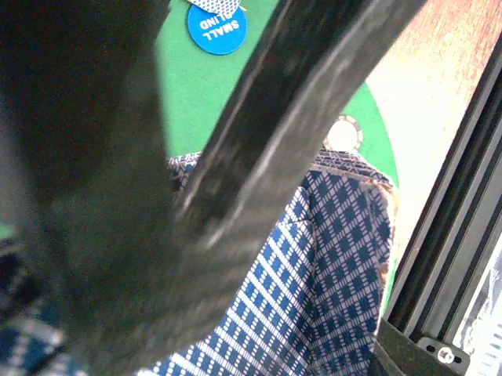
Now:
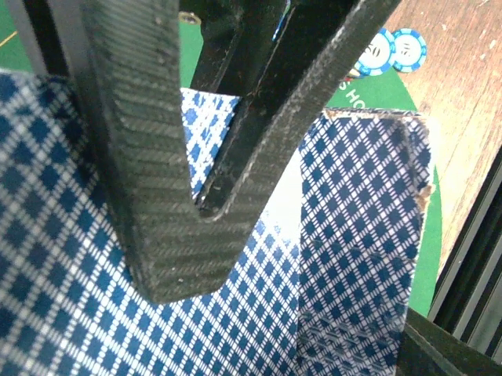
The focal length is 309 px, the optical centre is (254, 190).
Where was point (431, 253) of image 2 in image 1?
hidden
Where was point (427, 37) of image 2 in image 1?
hidden
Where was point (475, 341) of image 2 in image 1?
[431, 322]
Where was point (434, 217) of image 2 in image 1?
hidden
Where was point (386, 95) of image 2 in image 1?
hidden
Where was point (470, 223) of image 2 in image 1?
[427, 212]
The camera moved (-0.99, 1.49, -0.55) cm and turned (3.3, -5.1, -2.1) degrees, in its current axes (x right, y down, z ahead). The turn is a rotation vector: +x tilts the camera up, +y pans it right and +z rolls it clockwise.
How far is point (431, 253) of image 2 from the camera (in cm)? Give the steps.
Match in image 1: hidden, so can't triangulate
Depth by eye ≈ 28.7 cm
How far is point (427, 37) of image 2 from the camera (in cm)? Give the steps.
Match in image 1: hidden, so can't triangulate
Depth by eye ≈ 28.9 cm
